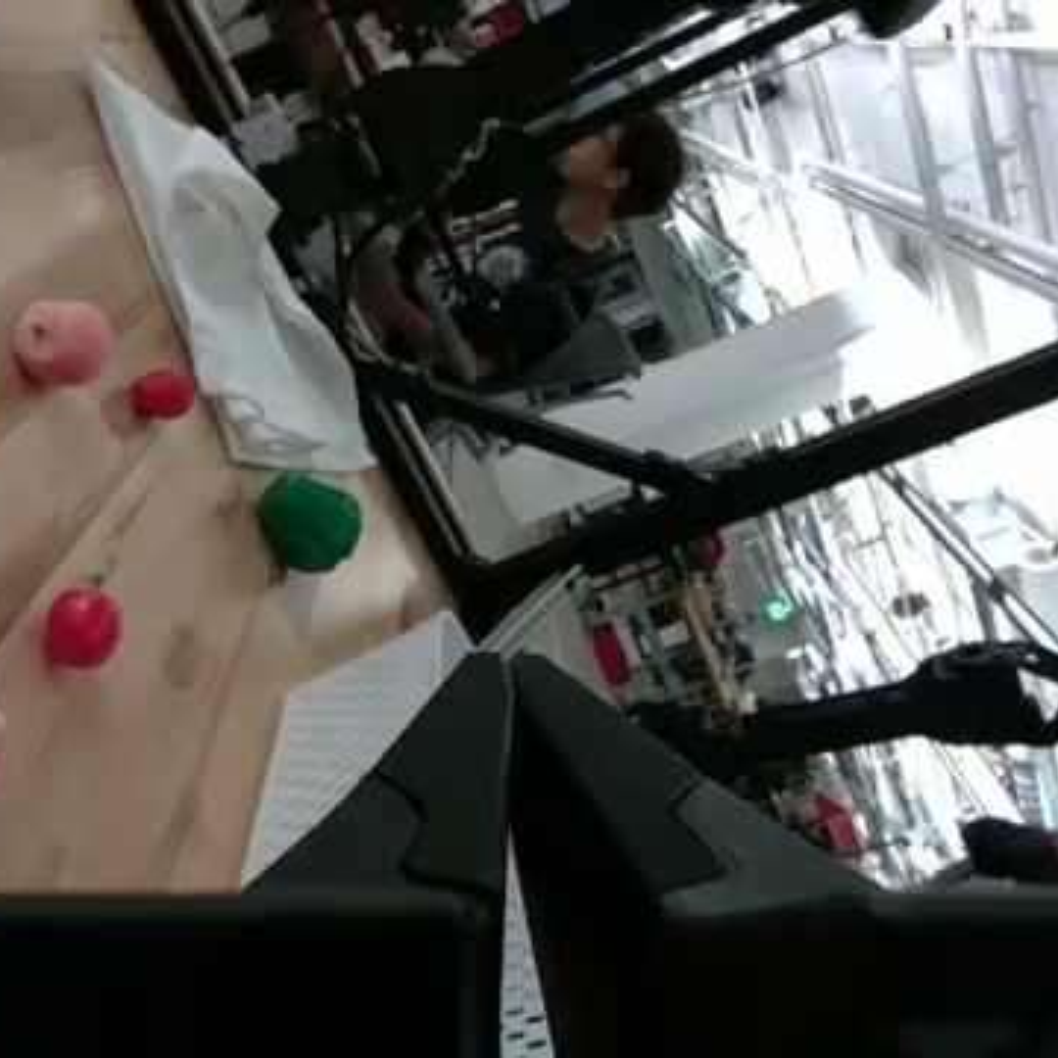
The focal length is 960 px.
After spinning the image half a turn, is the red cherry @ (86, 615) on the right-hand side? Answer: yes
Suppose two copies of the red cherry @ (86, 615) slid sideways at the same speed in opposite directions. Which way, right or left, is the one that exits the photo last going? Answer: right
